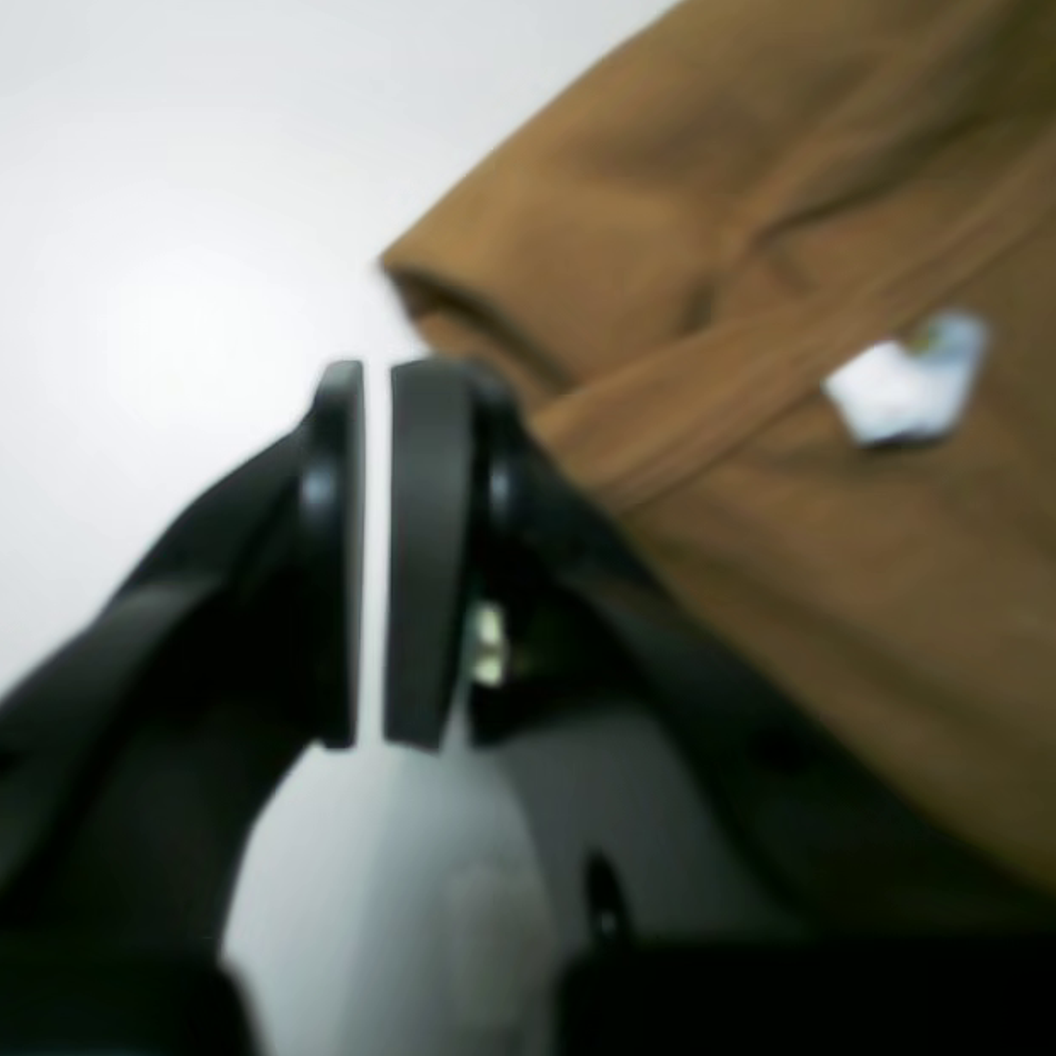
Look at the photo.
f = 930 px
Planning a pinch grasp on the small white tag: how wide is it? Use centimeters. Leave out the unit.

1.8

Estimate the camera's range to the small white tag. Use centimeters. Leave out the unit.

15.7

Could you tell me how long the small white tag is in the real world? Use centimeters. Leave out the unit.

2.6

